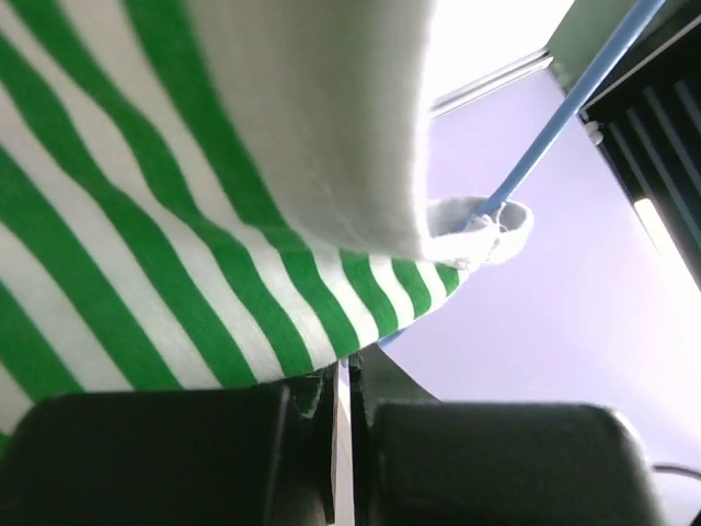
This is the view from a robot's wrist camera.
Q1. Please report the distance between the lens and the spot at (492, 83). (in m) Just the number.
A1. 0.894

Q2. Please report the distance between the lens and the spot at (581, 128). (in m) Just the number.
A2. 0.898

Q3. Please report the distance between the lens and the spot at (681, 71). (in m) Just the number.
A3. 1.855

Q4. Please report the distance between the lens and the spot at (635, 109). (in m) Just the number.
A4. 2.130

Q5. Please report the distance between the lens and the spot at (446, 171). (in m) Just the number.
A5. 0.895

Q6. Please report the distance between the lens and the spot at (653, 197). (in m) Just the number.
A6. 2.255

